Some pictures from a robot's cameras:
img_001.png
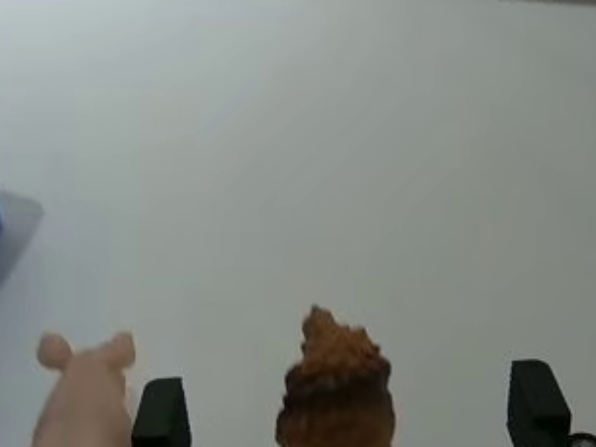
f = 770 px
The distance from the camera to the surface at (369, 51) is 47.0 cm.
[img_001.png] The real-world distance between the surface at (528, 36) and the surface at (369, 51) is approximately 10.5 cm.
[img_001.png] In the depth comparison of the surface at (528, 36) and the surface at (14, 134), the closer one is the surface at (14, 134).
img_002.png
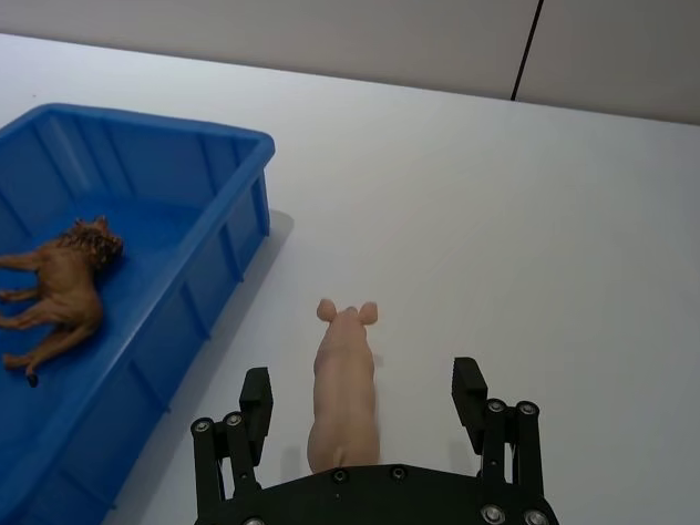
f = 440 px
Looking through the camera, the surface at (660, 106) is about 45.2 cm away.
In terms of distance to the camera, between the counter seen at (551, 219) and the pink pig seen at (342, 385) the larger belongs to the counter.
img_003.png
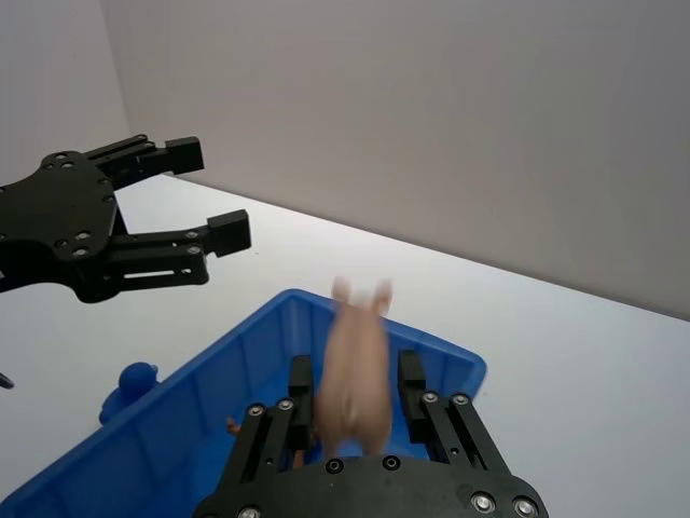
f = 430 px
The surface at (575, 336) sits 42.7 cm from the camera.
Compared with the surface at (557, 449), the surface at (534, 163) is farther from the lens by 15.2 cm.
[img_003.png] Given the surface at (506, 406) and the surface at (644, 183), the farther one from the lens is the surface at (644, 183).
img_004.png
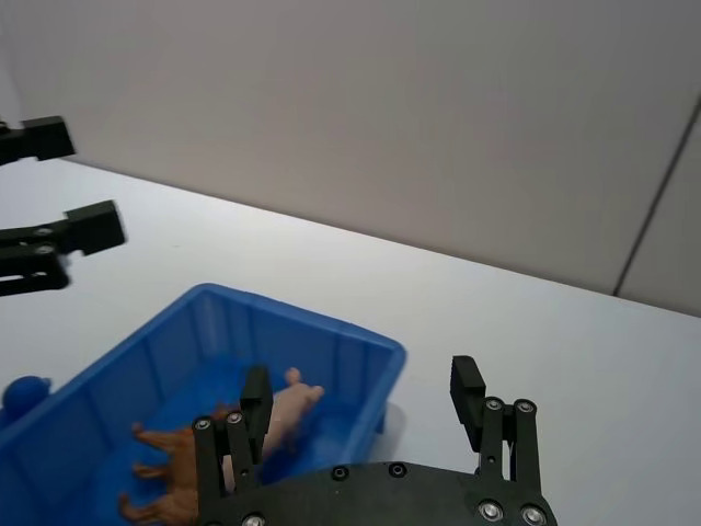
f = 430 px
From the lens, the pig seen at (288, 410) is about 28.2 cm away.
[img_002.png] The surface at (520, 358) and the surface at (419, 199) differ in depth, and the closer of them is the surface at (520, 358).
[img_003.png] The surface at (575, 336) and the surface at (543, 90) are 25.4 cm apart.
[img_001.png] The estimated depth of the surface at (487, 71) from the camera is 45.5 cm.
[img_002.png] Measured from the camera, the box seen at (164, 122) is 29.4 cm away.
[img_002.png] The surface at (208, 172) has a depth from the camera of 31.0 cm.
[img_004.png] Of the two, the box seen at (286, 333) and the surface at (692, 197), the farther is the surface at (692, 197).
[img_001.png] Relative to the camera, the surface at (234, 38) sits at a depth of 47.9 cm.
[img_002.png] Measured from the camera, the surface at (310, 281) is 29.5 cm away.
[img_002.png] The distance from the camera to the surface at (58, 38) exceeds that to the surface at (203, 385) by 33.0 cm.
